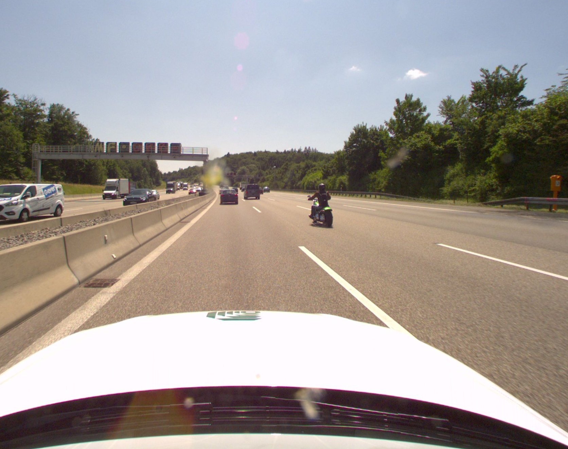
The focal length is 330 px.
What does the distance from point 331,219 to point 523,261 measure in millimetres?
5423

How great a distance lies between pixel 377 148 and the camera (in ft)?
192

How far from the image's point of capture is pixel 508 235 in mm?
10952

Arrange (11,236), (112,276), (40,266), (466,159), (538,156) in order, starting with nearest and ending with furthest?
(40,266) → (112,276) → (11,236) → (538,156) → (466,159)

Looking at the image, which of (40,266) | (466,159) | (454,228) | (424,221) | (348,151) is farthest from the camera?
(348,151)

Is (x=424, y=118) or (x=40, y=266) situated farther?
(x=424, y=118)

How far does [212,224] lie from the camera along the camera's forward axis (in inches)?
542

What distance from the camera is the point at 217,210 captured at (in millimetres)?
22676

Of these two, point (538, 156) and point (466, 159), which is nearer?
point (538, 156)

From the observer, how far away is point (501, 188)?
102 feet

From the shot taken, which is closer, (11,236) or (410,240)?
(11,236)

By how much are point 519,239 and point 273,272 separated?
736cm

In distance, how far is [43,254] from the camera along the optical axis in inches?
165

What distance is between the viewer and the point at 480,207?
22.9 m

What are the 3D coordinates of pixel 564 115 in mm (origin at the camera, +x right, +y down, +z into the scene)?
(19140, -7677, 25909)

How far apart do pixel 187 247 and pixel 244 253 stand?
1680 mm

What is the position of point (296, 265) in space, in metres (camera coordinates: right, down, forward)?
(0.17, 0.75, 6.65)

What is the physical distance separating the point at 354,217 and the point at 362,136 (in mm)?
46231

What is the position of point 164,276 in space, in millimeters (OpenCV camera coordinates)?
(-2070, 888, 5536)

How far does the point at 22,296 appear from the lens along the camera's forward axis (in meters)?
3.67

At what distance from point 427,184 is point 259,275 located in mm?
40183

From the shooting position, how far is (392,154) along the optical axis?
158ft

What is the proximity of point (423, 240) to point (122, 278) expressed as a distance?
7.81 meters
